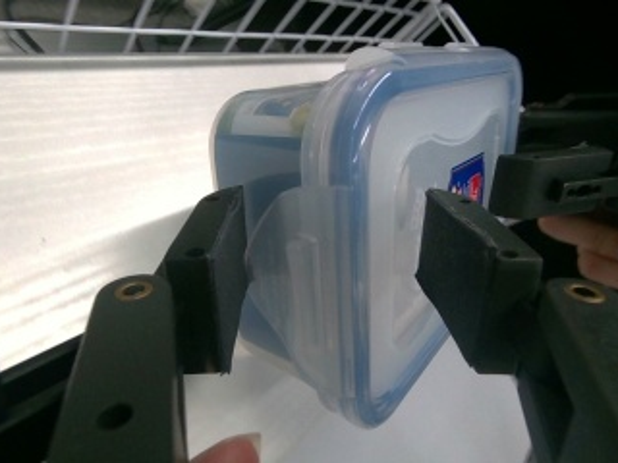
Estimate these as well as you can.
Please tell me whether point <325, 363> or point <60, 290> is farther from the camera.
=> point <60, 290>
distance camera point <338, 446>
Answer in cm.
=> 37.2
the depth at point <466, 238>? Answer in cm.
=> 8.6
